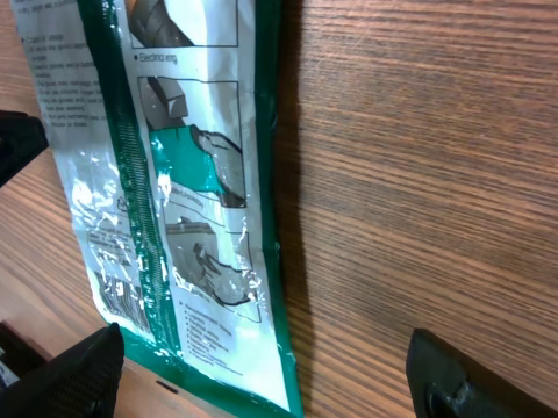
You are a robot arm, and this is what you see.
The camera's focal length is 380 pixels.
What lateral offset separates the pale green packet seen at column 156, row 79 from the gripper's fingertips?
3.5cm to the left
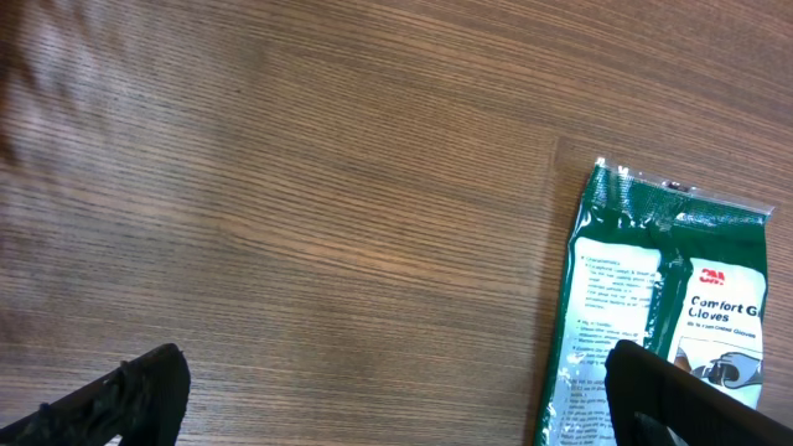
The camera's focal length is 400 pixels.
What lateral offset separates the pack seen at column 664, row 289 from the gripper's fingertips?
16.3cm to the right
